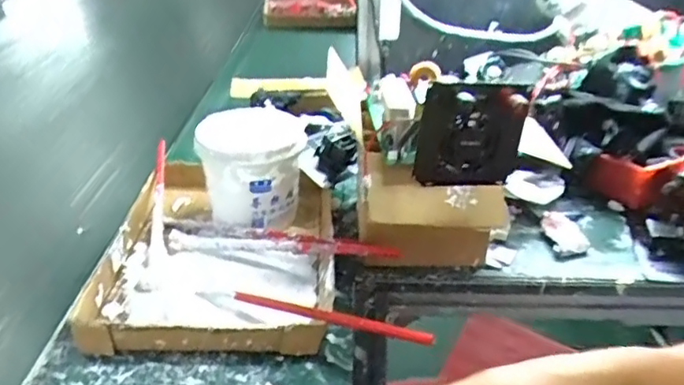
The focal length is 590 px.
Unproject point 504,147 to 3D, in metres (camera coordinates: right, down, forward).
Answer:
(0.166, -0.045, 0.595)

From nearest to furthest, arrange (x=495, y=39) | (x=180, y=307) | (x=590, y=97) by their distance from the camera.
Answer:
(x=180, y=307), (x=590, y=97), (x=495, y=39)

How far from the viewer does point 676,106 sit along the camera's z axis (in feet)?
2.385

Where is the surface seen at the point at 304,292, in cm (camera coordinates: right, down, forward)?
(-4.0, 10.5, 61.8)

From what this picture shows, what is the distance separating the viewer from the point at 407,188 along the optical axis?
0.578m

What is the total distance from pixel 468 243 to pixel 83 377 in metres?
0.385

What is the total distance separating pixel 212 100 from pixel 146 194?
1.177 feet

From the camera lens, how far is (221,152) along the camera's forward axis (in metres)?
0.661

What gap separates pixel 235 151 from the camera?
0.661m

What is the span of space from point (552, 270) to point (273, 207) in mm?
326

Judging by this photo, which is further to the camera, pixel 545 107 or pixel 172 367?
pixel 545 107

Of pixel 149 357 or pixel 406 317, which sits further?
pixel 406 317

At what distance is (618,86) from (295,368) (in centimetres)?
59.5

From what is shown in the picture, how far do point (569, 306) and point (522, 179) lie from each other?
0.182 m

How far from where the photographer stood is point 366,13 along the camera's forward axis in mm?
1187

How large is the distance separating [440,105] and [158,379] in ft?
1.129

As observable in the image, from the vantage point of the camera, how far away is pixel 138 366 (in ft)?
1.746

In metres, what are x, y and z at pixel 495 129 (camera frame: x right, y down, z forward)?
(0.146, -0.060, 0.557)

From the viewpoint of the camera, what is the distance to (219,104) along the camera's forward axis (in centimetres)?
101.7

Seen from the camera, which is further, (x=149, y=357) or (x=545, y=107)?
(x=545, y=107)

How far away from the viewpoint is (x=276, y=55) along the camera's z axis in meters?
1.439

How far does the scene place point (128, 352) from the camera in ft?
1.789

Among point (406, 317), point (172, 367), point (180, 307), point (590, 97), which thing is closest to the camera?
point (172, 367)
